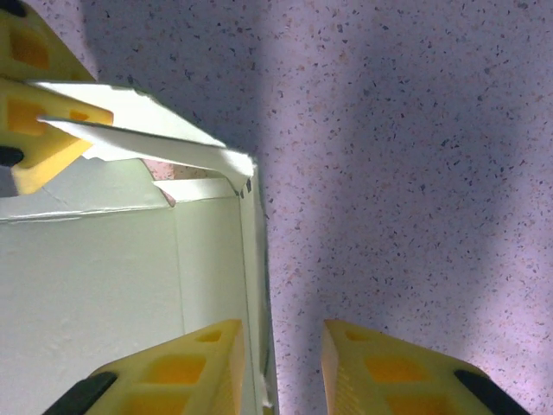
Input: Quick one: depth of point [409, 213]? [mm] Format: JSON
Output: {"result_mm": 224}
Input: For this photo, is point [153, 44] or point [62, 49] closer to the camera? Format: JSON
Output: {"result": "point [62, 49]"}
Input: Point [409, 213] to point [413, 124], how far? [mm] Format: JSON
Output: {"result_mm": 58}
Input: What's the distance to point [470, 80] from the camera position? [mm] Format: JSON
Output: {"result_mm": 215}
